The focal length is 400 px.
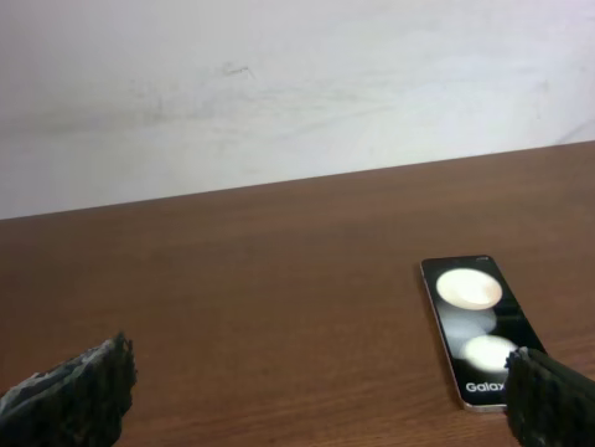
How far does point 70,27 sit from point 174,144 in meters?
0.179

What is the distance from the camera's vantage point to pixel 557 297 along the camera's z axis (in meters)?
0.334

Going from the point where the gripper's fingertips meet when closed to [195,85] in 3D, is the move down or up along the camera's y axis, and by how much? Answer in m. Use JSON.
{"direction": "up", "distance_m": 0.218}

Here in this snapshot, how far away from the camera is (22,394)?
0.070m

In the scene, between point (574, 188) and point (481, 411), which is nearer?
point (481, 411)

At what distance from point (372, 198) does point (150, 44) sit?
1.134 ft

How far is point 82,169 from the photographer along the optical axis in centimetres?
59.7

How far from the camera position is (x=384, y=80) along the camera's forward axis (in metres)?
0.558

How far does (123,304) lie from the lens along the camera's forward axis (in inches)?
16.31

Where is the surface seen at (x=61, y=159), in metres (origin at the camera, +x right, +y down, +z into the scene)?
(-0.330, -0.090, 0.588)

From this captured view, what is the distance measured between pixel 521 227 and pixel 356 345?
0.252 m

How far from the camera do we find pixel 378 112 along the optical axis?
58.0 cm

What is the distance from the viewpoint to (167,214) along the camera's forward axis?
0.581m

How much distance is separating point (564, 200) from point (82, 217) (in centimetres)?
65.9

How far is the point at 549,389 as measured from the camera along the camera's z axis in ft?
0.259

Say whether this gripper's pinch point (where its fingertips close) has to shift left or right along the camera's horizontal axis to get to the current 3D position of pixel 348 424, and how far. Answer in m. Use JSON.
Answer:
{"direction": "right", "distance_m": 0.028}

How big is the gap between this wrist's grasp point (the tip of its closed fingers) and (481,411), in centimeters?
21.8

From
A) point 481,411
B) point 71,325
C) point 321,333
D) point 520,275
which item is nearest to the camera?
point 481,411

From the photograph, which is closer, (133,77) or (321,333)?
(321,333)

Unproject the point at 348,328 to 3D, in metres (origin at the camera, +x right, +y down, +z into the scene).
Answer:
(0.044, 0.089, 0.340)

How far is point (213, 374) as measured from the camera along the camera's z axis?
0.319 m

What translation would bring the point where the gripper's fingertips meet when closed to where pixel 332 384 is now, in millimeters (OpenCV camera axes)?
(20, 84, 199)

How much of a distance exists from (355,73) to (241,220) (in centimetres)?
25.4

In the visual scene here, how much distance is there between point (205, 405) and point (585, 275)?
349 millimetres

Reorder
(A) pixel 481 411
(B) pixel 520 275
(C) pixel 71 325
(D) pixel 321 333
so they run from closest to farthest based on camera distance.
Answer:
(A) pixel 481 411, (D) pixel 321 333, (B) pixel 520 275, (C) pixel 71 325

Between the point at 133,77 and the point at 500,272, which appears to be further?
the point at 133,77

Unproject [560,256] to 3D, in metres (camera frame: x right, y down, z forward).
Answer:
(0.264, 0.033, 0.382)
